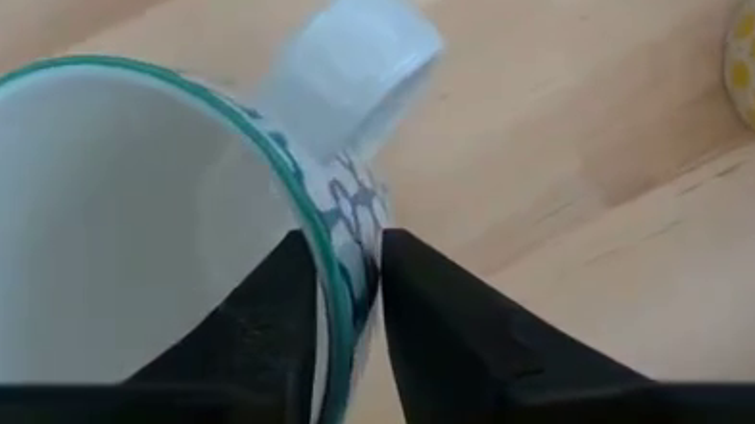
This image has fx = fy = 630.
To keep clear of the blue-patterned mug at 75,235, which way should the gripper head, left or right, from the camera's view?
right
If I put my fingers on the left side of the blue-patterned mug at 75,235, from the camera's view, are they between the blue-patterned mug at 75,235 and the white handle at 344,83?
no
